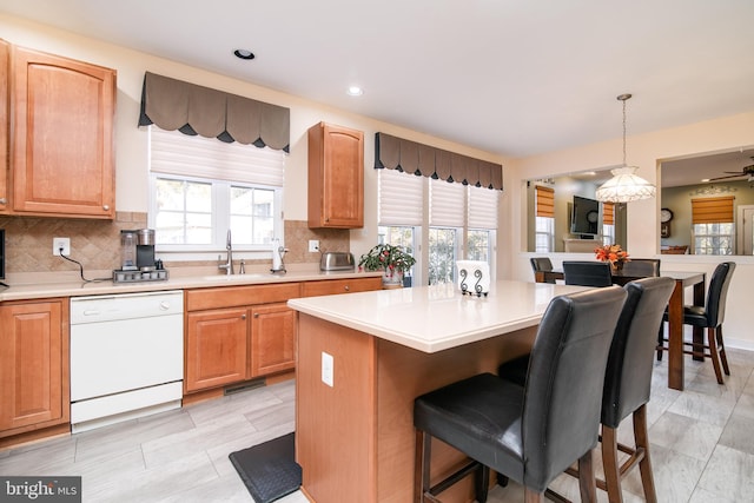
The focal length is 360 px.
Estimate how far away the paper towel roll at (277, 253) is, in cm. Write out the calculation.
Endpoints: (277, 238), (276, 271)
Actual size ≈ 31.0 cm
Size in the image = √((277 - 276)² + (271 - 238)²) = 33 px
Depth = focal length × actual size / size in the image = 360 × 31.0 / 33 = 338.2 cm
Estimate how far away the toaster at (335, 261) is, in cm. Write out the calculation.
Endpoints: (319, 261), (355, 261)
Actual size ≈ 36.4 cm
Size in the image = 355 - 319 = 36 px
Depth = focal length × actual size / size in the image = 360 × 36.4 / 36 = 364.0 cm
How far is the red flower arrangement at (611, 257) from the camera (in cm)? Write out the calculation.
Endpoints: (596, 247), (627, 260)
Actual size ≈ 32.5 cm
Size in the image = √((627 - 596)² + (260 - 247)²) = 34 px
Depth = focal length × actual size / size in the image = 360 × 32.5 / 34 = 344.1 cm
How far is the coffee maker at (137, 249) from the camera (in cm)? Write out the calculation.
Endpoints: (141, 228), (141, 270)
Actual size ≈ 31.0 cm
Size in the image = 270 - 228 = 42 px
Depth = focal length × actual size / size in the image = 360 × 31.0 / 42 = 265.7 cm
